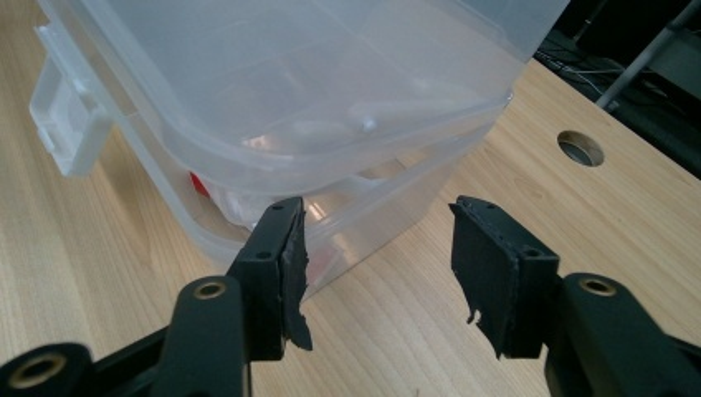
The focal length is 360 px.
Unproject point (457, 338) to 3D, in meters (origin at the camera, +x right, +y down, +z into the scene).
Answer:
(0.070, 0.091, 0.233)

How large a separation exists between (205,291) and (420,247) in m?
0.215

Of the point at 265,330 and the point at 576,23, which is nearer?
the point at 265,330

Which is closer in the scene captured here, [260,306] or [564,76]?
[260,306]

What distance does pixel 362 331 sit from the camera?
227mm

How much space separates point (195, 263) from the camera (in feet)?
0.768

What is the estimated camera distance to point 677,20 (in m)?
1.188

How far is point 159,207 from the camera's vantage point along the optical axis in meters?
0.253

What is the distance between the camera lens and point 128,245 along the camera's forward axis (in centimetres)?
23.3

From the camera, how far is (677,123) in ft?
5.122

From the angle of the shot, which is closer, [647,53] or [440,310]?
[440,310]

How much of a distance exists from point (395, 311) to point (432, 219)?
8.2cm

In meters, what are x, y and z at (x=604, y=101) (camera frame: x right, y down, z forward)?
(1.038, -0.395, 1.454)

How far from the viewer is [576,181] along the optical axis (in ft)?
1.099

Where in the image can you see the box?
(290, 91)

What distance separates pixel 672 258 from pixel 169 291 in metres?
0.391

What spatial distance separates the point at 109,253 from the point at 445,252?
228 millimetres

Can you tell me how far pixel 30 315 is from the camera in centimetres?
20.2
